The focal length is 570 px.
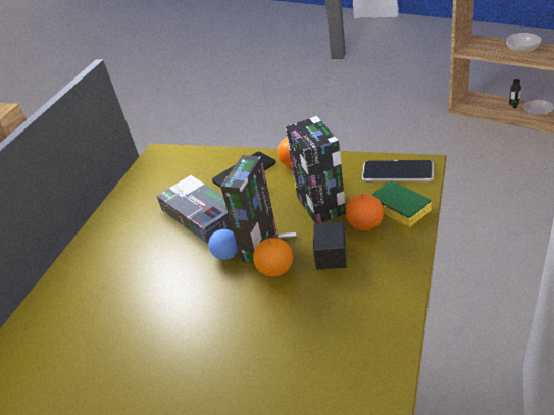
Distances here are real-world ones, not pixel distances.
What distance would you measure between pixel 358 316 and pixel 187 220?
1.336 feet

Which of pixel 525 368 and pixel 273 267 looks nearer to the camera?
pixel 273 267

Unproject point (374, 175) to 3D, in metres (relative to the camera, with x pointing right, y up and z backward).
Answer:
(0.205, 0.066, -1.184)

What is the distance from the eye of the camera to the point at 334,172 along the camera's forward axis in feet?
3.433

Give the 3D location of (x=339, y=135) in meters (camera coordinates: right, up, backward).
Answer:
(0.299, 0.348, -2.715)

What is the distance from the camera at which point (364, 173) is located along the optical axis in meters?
1.195

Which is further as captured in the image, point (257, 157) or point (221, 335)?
point (257, 157)

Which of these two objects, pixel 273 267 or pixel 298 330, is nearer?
pixel 298 330

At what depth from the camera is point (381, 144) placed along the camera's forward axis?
260.1 centimetres

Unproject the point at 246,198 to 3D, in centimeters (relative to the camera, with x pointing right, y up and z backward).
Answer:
(-5.2, 1.5, -95.9)

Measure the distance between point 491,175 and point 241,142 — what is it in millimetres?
1182

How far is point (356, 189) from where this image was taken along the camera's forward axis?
1172 mm

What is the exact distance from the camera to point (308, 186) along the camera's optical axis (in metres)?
1.055

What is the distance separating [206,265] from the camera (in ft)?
3.489

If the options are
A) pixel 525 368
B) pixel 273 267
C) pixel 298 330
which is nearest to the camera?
pixel 298 330

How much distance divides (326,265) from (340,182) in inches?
6.57

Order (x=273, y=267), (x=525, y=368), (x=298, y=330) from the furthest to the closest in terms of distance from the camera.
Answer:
(x=525, y=368) > (x=273, y=267) > (x=298, y=330)

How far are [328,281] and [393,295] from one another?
11.6 centimetres

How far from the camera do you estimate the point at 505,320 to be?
1.743m

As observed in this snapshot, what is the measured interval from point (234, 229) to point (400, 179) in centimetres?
37.8

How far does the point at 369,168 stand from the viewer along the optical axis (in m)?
1.206

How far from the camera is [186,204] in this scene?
3.788 ft

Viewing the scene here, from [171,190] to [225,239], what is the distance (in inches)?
9.12
